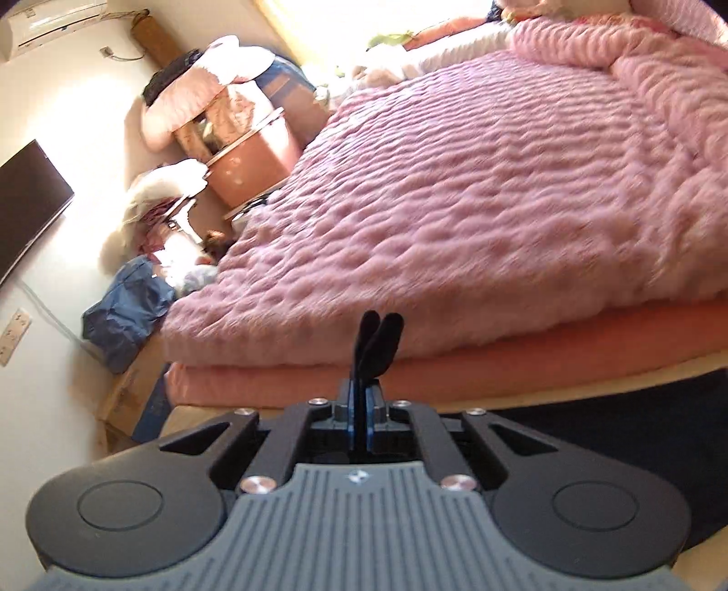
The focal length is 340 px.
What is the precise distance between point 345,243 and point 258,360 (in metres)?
0.286

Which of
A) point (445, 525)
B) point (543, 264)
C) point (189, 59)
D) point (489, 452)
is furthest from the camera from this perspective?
point (189, 59)

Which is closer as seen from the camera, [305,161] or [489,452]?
[489,452]

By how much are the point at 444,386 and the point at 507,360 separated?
0.094 metres

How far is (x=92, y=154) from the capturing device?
124.5 cm

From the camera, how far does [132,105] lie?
4.772ft

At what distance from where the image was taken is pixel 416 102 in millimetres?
1236

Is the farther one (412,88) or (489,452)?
(412,88)

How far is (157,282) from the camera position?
1.330 meters

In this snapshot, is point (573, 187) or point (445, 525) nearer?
point (445, 525)

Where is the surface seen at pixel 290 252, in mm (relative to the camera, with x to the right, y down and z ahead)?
(-162, -123, 783)

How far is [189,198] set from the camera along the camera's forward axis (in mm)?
1585

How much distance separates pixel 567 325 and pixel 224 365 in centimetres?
64.2

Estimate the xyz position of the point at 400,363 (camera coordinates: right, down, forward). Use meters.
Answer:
(0.060, 0.085, 0.495)

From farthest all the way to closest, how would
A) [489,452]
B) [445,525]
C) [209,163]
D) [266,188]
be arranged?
1. [266,188]
2. [209,163]
3. [489,452]
4. [445,525]

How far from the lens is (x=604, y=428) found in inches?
11.55

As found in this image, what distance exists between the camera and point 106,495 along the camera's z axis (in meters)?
0.043

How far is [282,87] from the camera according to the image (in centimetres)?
171.9

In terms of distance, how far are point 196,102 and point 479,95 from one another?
133.5 cm

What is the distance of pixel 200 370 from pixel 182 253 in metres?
1.183

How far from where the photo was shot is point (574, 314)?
35.4 centimetres

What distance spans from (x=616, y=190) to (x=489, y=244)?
0.260 metres

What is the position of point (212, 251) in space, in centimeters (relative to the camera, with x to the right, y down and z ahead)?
(-77.0, -28.4, 165.1)
